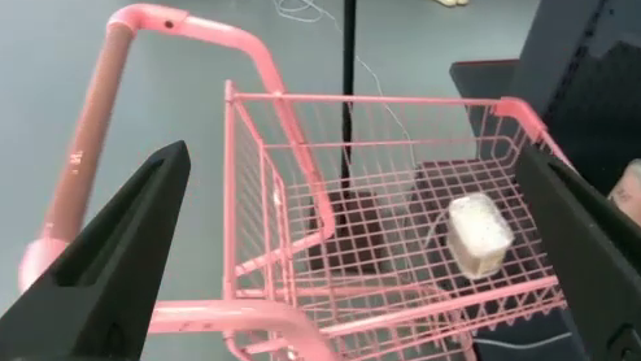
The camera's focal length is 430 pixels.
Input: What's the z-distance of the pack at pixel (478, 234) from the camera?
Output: 0.53 m
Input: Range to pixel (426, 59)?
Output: 1.99 m
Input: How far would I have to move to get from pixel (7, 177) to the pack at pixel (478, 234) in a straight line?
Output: 1.66 m
